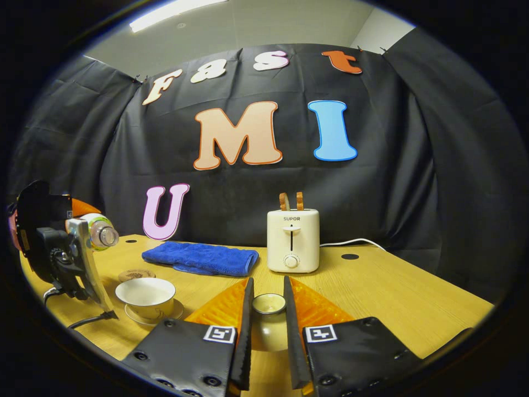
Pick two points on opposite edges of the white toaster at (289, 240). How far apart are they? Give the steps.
Real size ≈ 12.7 cm
Endpoints: (266, 240), (319, 240)
Size in the image = 319 - 266 = 53 px
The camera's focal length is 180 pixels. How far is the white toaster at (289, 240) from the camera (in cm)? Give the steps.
Distance from the camera = focal length * real size / size in the image = 180 * 12.7 / 53 = 43.1 cm
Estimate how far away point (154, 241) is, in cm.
67.2
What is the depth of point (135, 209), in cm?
74.6
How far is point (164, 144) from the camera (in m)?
0.729
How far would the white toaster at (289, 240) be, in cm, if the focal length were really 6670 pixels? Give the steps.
Distance from the camera = focal length * real size / size in the image = 6670 * 12.7 / 53 = 1598.3 cm
